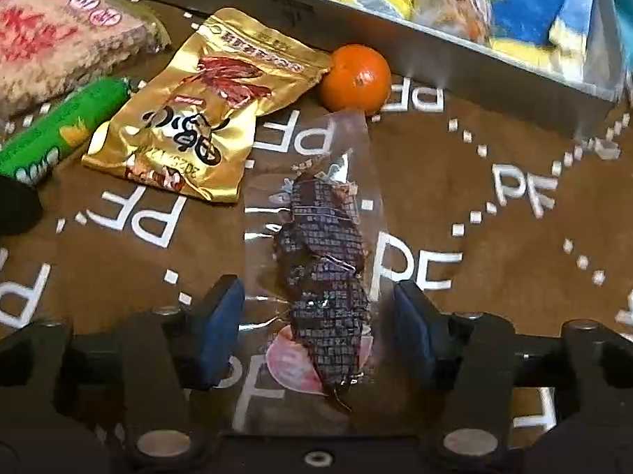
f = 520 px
Toward the orange ball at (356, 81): must the gold packet shift left or right in the frame?
=> right
Is the orange ball under 4 cm across?
=> yes
